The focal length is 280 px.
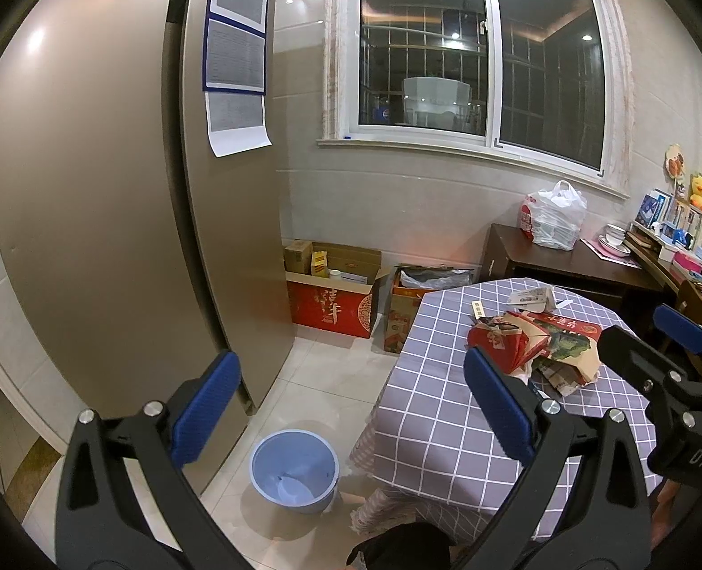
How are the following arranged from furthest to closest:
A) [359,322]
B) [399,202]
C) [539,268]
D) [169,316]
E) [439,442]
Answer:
[359,322] > [399,202] > [539,268] > [169,316] > [439,442]

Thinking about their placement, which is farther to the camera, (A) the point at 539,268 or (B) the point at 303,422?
(B) the point at 303,422

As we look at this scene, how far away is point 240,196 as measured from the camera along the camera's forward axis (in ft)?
2.39

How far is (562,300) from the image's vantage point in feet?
1.56

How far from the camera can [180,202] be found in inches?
21.41

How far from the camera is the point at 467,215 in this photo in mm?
1143

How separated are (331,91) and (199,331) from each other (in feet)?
3.58

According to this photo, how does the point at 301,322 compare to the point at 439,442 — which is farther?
the point at 301,322

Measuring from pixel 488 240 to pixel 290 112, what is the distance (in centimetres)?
109.6

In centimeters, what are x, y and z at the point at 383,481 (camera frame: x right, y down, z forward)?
(3.9, 24.2, 27.5)

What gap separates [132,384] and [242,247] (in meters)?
0.51

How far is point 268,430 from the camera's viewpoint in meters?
0.93

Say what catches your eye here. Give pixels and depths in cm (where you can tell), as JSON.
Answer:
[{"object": "tall gold fridge", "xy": [104, 219]}, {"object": "blue bin", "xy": [295, 470], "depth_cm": 75.5}]

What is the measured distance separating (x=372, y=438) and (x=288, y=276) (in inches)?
37.69

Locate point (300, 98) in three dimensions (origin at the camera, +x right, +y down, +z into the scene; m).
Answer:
(-0.239, -0.866, 1.060)

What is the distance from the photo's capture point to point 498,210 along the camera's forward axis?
3.546ft

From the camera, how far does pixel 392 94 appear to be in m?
1.10

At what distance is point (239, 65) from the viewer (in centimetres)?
53.5
